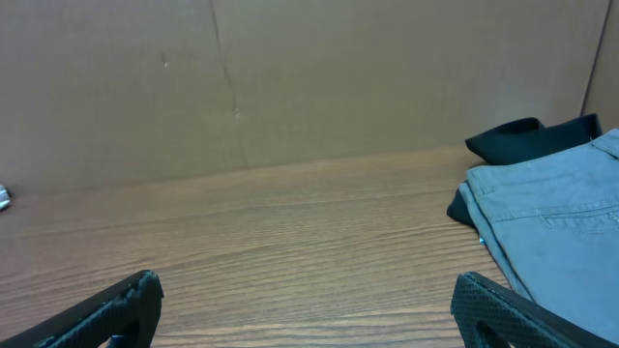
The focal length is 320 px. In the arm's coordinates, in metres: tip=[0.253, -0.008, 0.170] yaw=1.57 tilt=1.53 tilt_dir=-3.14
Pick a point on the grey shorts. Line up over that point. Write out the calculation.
Grey shorts: pixel (543, 201)
Where the gripper would land: below the picture
Offset right in the picture ≈ 0.256 m
Offset up in the picture ≈ 0.238 m
Picture right, in the arm's axes = (cos(yaw), sin(yaw)) = (cos(1.57), sin(1.57)) = (0.001, 1.000)
Picture up, in the arm's axes = (-sin(yaw), cos(yaw)) = (-1.000, 0.001)
Move = offset right · picture right + offset up · picture up = 0.256 · (0.001, 1.000) + 0.238 · (-1.000, 0.001) = (-0.238, 0.256) m
Target = tip + move = (0.253, -0.008) + (-0.238, 0.256) = (0.015, 0.248) m
Distance to move = √((-0.238)² + 0.256²) = 0.350 m
Lined up before moving (within 0.02 m)? 0.350 ≥ 0.02, so no
